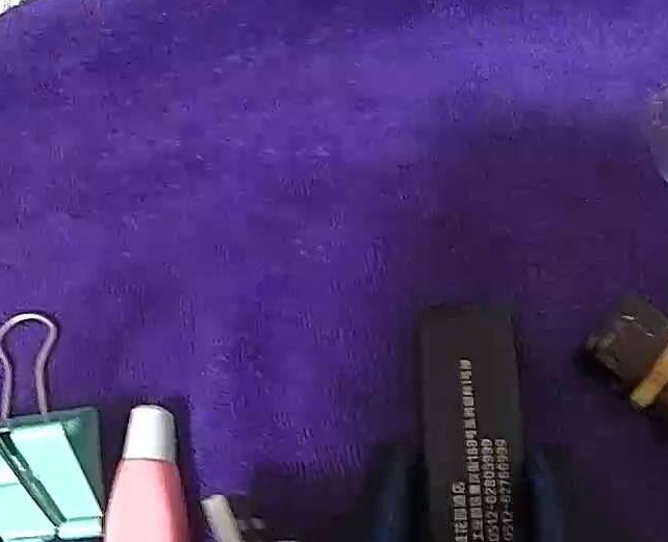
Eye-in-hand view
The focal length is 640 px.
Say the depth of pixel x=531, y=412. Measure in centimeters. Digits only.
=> 13.1
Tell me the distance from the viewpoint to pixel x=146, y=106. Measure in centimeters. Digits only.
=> 17.0
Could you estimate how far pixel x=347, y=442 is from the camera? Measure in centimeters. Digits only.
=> 13.0
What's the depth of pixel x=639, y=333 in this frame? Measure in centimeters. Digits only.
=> 12.7
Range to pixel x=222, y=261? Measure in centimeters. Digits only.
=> 15.1
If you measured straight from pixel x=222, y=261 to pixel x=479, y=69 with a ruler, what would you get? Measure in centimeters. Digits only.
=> 9.2
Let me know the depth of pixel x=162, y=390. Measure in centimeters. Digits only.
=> 13.6
